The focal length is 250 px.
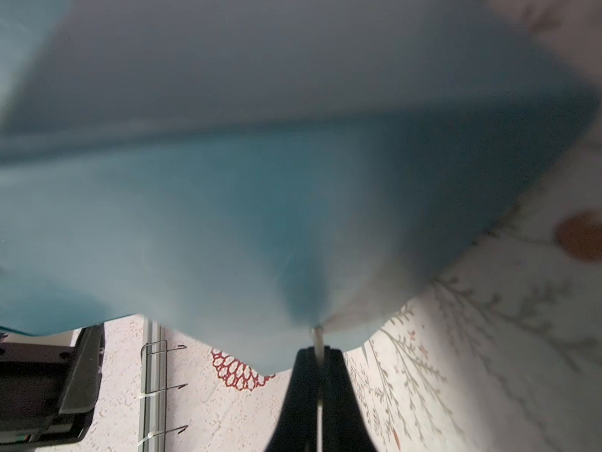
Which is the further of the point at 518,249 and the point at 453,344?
the point at 453,344

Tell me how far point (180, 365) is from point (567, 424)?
0.663m

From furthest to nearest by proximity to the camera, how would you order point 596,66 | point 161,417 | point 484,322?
point 161,417, point 484,322, point 596,66

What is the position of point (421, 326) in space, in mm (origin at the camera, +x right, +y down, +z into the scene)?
(47, 36, 95)

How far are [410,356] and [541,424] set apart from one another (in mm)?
61

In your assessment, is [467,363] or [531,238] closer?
[531,238]

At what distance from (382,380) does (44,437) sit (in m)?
0.256

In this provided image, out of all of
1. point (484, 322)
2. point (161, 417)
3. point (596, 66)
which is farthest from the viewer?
point (161, 417)

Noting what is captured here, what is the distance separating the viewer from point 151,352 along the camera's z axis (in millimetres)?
569

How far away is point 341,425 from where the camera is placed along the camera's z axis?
6.2 cm

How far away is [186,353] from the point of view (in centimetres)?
58.7

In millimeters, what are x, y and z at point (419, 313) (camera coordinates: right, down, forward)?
(46, 31, 94)

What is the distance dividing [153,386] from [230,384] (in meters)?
0.150

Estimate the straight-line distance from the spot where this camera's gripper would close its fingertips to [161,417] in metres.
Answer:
0.598

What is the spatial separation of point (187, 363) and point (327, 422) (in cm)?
62.0

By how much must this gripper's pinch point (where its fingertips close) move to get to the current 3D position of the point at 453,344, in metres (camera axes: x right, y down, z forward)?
(0.040, -0.014, -0.020)

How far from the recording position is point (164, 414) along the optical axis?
53.2 centimetres

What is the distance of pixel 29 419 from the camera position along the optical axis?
7.79 inches

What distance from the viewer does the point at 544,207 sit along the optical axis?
4.2cm

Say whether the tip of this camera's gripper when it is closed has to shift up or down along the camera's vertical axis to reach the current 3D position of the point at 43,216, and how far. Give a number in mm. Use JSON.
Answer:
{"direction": "up", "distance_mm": 50}

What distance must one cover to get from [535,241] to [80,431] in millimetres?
317

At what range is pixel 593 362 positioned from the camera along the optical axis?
3.8cm

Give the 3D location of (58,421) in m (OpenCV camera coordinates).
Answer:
(-0.183, 0.139, 0.209)

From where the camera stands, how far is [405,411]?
12.6 centimetres

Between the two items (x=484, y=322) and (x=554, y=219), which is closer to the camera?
(x=554, y=219)

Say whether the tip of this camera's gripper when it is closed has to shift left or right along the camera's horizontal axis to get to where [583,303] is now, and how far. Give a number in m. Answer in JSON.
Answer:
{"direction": "right", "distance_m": 0.039}

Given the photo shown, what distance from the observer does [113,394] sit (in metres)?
0.565
